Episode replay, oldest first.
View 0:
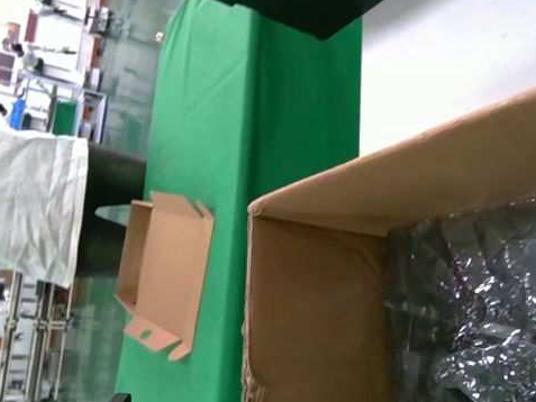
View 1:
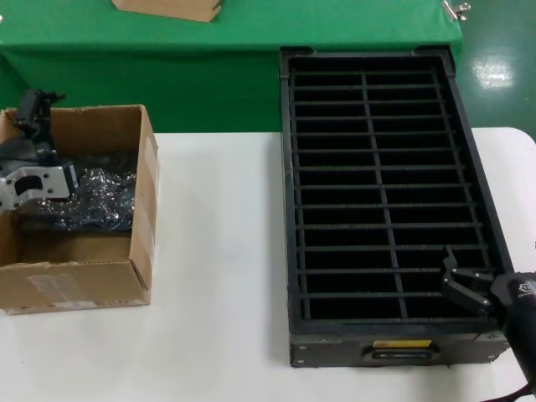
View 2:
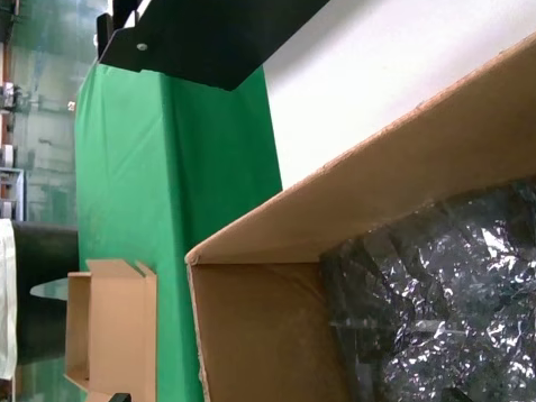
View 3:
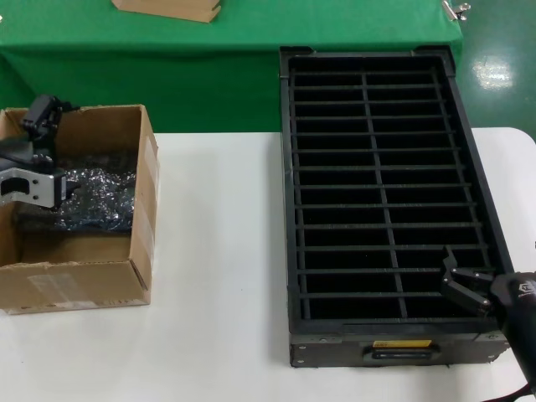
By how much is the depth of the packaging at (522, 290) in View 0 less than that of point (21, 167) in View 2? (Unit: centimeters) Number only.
666.7
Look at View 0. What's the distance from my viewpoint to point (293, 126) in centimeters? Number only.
78.6
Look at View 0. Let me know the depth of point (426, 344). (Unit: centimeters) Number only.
26.7
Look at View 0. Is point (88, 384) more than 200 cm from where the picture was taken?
Yep.
